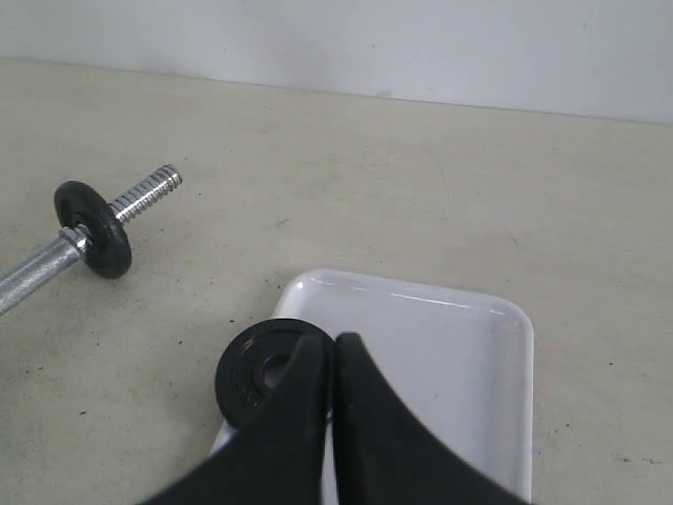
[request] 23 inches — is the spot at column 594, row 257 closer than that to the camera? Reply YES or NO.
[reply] YES.
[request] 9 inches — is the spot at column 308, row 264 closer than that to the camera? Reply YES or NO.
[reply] NO.
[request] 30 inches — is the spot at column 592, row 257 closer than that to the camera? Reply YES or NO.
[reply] YES.
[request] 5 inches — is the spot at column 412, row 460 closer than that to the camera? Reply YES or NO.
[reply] YES.
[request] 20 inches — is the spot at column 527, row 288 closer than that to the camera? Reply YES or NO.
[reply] YES.
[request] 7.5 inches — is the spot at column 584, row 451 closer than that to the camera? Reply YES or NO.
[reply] NO.
